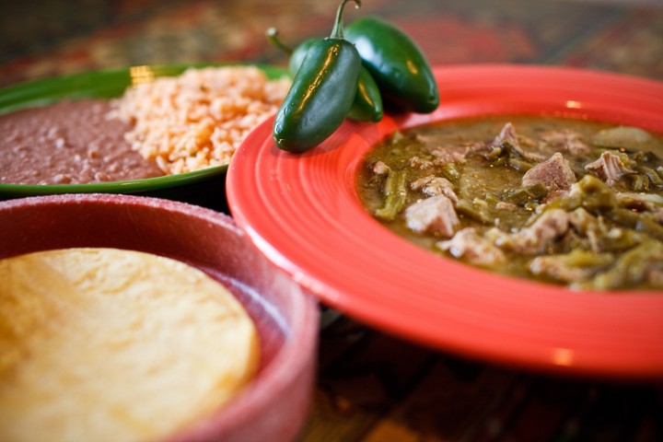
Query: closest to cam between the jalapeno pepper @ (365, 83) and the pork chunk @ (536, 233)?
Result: pork chunk
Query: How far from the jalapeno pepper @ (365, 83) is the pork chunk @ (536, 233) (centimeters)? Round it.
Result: 14
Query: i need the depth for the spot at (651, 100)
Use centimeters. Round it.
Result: 55
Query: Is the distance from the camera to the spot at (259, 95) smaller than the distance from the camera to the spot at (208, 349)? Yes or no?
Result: no
